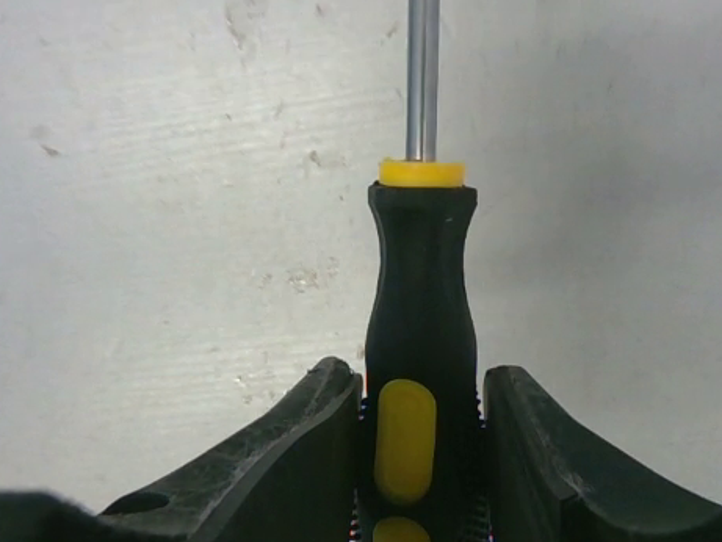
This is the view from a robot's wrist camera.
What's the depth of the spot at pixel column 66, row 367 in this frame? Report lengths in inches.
10.8
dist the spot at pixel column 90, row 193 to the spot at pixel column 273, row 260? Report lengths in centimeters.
6.9
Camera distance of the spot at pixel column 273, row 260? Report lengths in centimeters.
25.4
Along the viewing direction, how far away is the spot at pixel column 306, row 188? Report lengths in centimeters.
24.6
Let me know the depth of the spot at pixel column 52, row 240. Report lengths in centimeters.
26.1
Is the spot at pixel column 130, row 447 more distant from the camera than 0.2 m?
yes
